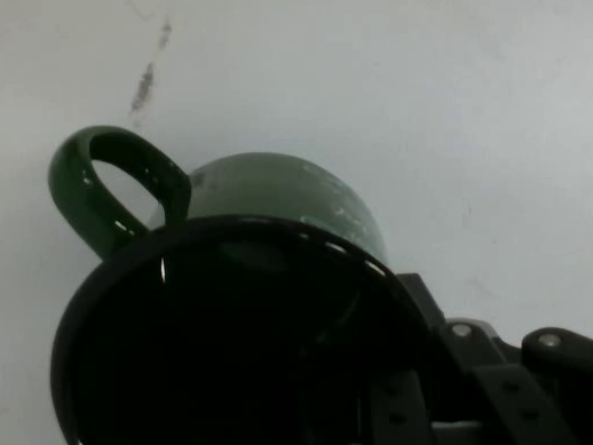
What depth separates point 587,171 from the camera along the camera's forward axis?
0.960 feet

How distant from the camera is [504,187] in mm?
295

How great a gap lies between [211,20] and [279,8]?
0.029 meters

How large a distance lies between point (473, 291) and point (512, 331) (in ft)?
0.079

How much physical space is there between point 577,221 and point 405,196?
0.072m

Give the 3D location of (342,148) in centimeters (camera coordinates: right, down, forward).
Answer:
(2.0, -3.2, 29.7)

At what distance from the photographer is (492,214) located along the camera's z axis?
0.975 feet

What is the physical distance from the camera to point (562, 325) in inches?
11.83

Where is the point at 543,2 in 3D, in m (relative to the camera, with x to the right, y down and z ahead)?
(0.099, -0.089, 0.285)

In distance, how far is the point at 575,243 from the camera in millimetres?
297

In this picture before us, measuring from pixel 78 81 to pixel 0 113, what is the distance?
0.038 meters

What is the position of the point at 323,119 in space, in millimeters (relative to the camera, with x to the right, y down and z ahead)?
(11, -44, 296)

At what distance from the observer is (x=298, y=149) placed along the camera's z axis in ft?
0.978

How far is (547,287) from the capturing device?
11.79 inches

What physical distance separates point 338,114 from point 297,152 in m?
0.024

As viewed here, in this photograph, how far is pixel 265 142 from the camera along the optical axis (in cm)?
29.9

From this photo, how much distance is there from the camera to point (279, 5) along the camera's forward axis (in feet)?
0.956

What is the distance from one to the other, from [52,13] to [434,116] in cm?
16.8
